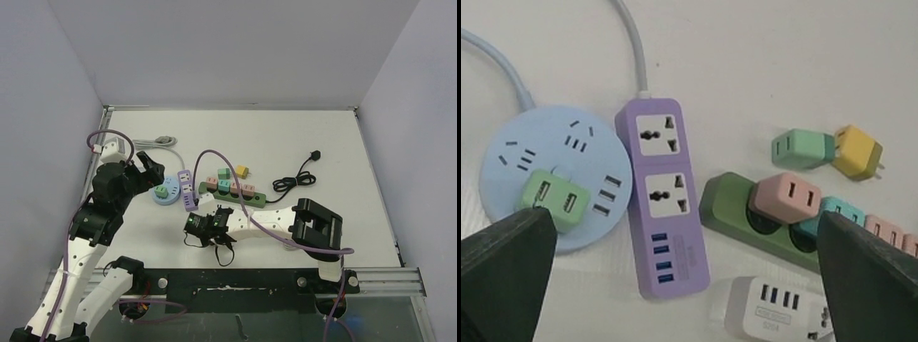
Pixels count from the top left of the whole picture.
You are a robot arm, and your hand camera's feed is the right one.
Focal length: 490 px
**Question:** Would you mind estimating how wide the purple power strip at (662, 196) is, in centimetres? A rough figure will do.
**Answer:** Roughly 5 cm.

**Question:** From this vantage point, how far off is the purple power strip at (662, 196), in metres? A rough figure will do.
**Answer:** It's roughly 0.39 m from the lens.

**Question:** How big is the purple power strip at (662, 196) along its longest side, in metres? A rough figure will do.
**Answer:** I make the purple power strip at (662, 196) about 0.15 m.

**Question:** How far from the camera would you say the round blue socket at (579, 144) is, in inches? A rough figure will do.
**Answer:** Depth: 15 in.

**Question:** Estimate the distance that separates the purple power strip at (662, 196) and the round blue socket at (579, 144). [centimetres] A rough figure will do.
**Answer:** Close to 8 cm.

